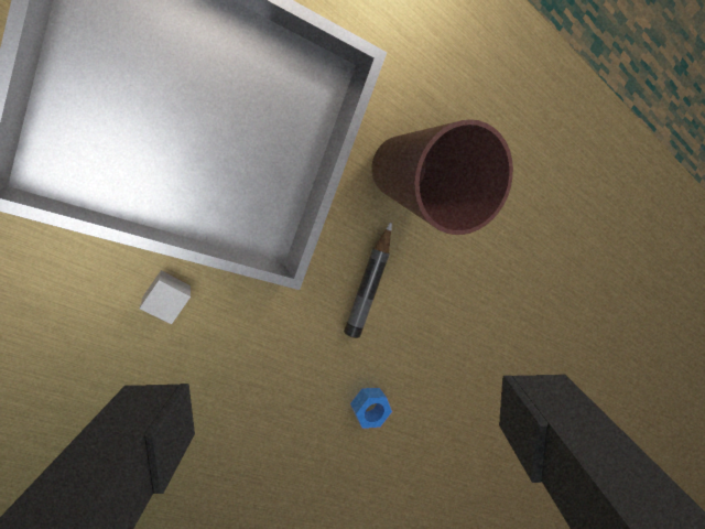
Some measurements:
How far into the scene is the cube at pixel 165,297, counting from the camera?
0.308 meters.
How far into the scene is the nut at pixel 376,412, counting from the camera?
0.422 meters.
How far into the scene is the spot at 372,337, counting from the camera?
0.405 meters.
